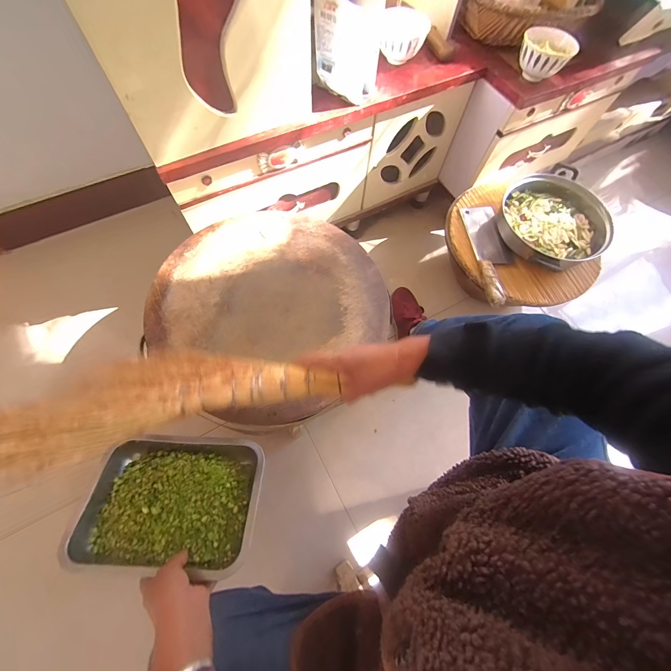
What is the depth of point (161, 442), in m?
0.450
